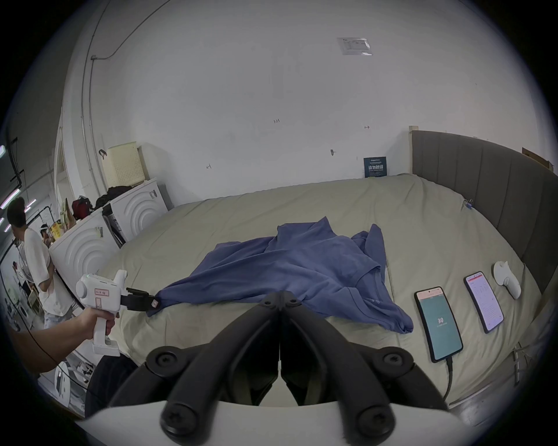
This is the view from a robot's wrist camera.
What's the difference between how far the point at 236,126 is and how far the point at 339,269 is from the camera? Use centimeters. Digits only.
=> 69.5
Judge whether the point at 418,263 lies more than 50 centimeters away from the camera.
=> No
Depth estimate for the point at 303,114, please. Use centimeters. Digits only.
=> 93.7
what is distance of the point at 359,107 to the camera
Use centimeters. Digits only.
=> 83.2
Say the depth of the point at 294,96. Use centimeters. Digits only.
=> 88.3
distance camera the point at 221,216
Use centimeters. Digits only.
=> 84.8
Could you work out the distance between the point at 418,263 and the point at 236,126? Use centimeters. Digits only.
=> 128.5
